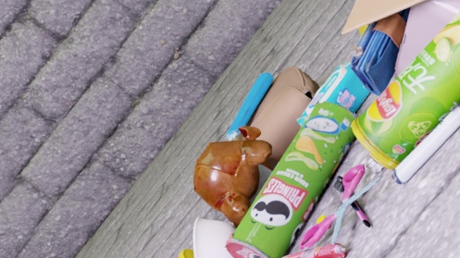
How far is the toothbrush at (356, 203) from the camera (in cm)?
95.1
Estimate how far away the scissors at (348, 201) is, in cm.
91.5
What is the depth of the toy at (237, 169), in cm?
117.3
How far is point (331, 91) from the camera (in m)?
1.205
